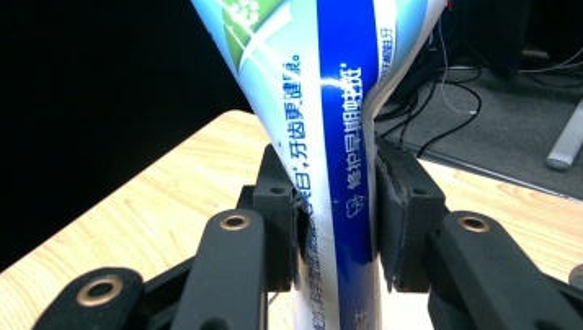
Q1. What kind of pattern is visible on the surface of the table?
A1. Wood grain

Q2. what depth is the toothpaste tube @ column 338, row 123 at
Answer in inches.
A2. 3.0 inches

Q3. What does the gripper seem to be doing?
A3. Gripping a toothpaste tube

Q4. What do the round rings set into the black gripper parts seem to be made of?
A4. Brass-coloured metal

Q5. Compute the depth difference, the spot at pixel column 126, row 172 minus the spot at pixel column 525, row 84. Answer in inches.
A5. -28.8 inches

